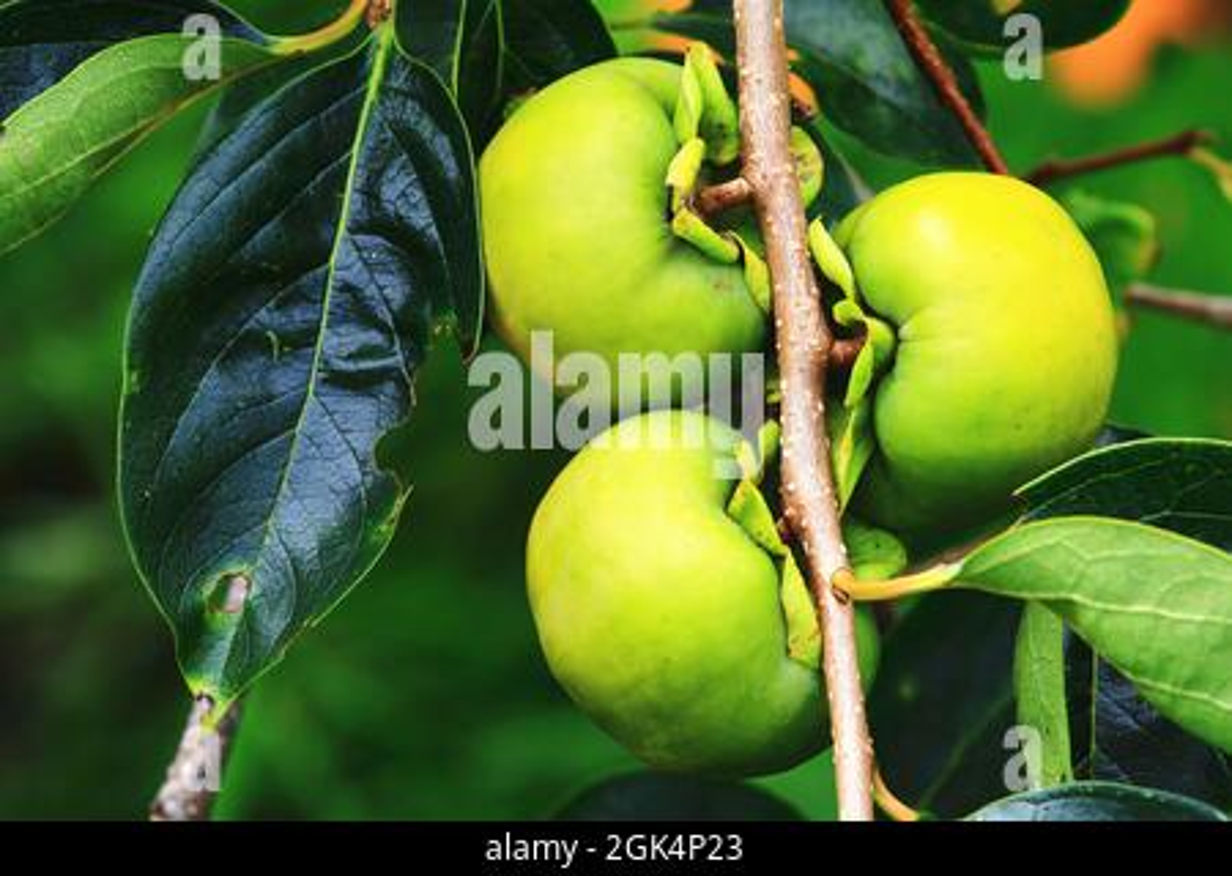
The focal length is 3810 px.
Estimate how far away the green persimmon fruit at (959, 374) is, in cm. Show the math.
Edges: (966, 171), (966, 521)
True span ≈ 5.4 cm
Apparent span = 521 - 171 = 350 px
Depth = focal length * true span / apparent span = 3810 * 5.4 / 350 = 58.8 cm
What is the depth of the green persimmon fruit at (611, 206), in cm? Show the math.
Edges: (613, 59), (613, 395)
True span ≈ 5.3 cm
Apparent span = 395 - 59 = 336 px
Depth = focal length * true span / apparent span = 3810 * 5.3 / 336 = 60.1 cm
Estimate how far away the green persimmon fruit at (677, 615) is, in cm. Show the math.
Edges: (631, 417), (753, 776)
True span ≈ 5.7 cm
Apparent span = sqrt((753 - 631)^2 + (776 - 417)^2) = 379 px
Depth = focal length * true span / apparent span = 3810 * 5.7 / 379 = 57.3 cm
